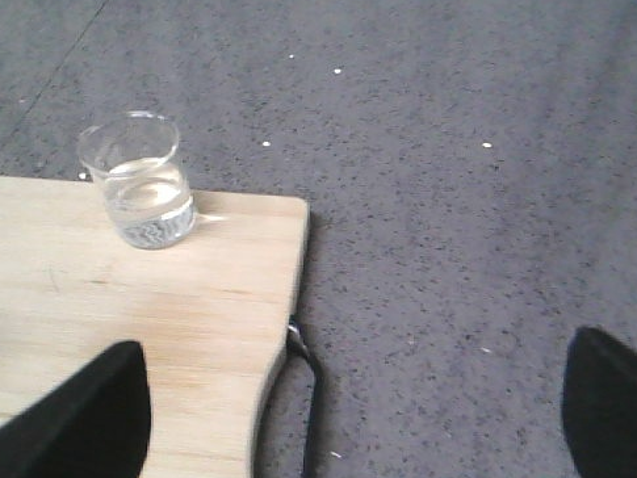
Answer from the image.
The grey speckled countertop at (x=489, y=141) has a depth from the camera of 17 inches.
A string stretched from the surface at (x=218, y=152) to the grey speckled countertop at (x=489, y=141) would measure 7 inches.
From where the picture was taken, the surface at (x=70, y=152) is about 18 inches away.
